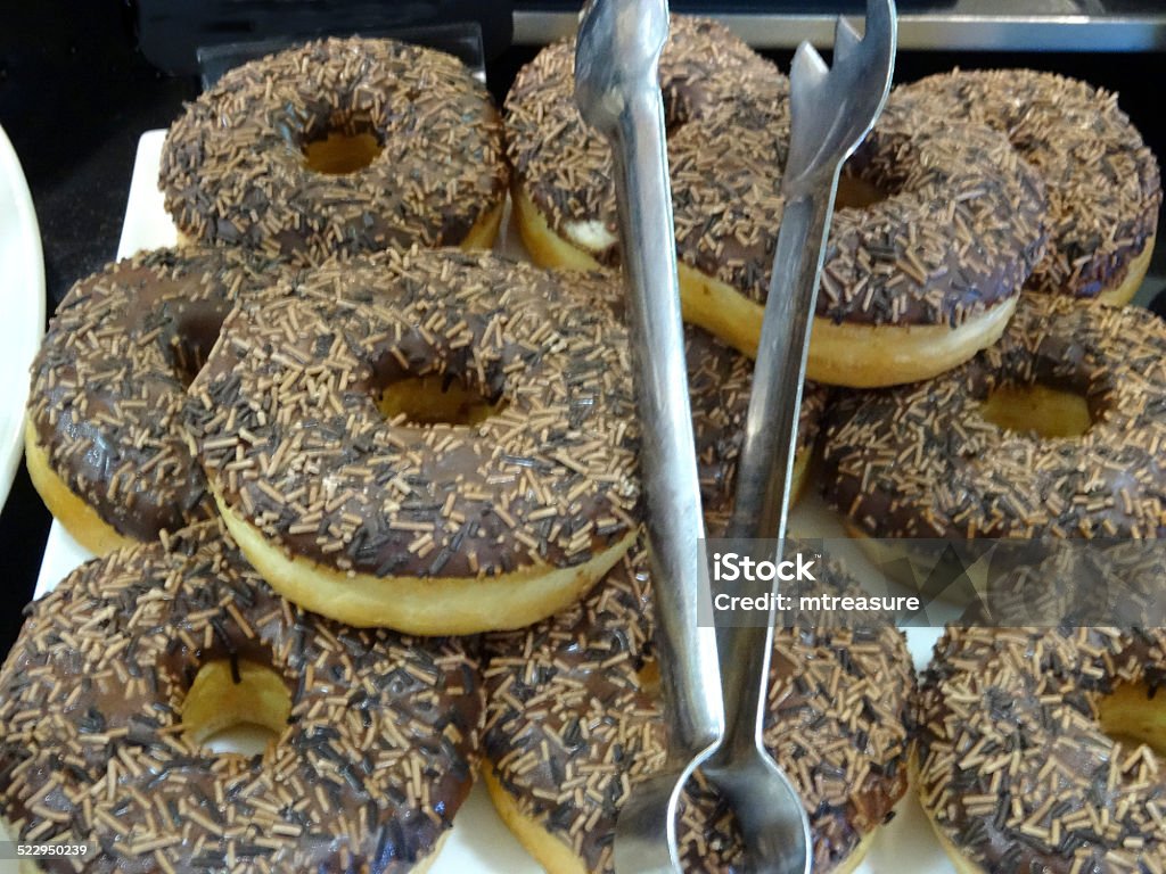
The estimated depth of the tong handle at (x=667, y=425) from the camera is 322 mm.
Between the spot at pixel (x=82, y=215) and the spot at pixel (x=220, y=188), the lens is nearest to the spot at pixel (x=220, y=188).
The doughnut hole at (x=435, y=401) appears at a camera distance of 370 mm.
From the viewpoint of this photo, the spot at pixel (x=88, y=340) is 373 mm away.
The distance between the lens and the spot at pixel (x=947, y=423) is 374 mm.
